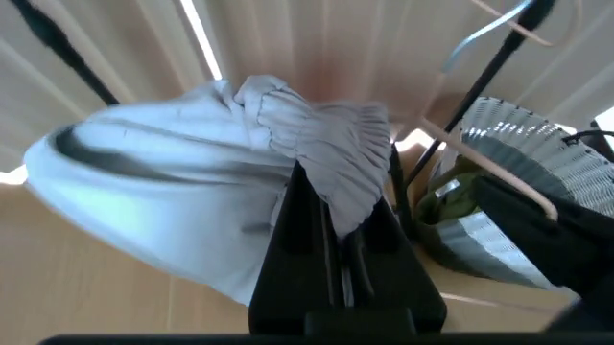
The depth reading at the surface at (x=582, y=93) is 107.1 cm.
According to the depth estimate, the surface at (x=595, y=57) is 90.6 cm from the camera.
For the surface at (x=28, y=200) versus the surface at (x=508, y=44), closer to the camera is the surface at (x=508, y=44).
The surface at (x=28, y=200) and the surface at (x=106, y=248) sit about 40.3 cm from each other.
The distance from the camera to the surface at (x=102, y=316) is 107.4 cm.
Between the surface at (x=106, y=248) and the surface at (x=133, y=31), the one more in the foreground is the surface at (x=133, y=31).
